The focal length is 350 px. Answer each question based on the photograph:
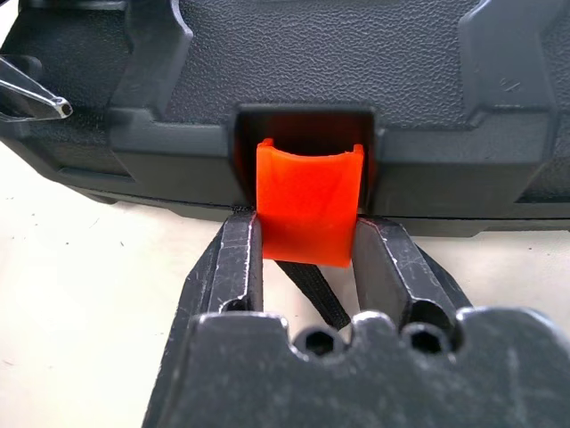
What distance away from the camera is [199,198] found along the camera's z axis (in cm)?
11.6

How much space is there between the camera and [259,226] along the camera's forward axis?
9.9cm

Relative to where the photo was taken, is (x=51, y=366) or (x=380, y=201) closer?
(x=380, y=201)

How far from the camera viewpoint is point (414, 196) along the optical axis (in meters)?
0.09

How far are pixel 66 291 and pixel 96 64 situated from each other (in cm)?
8.9

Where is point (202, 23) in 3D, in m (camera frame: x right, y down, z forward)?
(-0.023, -0.057, 0.105)

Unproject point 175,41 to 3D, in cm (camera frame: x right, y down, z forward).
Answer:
(-3.1, -5.1, 10.3)

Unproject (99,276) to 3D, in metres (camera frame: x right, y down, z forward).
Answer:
(-0.073, 0.026, 0.141)

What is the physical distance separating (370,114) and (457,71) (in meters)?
0.02

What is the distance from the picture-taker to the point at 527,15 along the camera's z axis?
8.7cm

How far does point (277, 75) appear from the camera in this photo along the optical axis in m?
0.09

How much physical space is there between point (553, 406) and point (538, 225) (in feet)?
0.26

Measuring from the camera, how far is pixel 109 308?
137 mm

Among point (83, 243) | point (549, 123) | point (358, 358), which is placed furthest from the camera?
point (83, 243)

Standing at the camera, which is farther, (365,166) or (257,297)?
(365,166)

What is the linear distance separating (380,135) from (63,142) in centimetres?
9.2

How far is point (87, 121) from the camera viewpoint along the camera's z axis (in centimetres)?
10.2

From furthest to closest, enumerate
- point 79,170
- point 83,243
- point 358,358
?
point 83,243, point 79,170, point 358,358

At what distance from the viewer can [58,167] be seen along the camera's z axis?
12.2 centimetres

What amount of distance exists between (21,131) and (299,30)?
3.51 inches

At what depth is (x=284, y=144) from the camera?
0.319 ft

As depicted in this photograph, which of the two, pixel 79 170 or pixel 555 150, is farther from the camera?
pixel 79 170

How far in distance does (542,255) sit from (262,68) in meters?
0.12
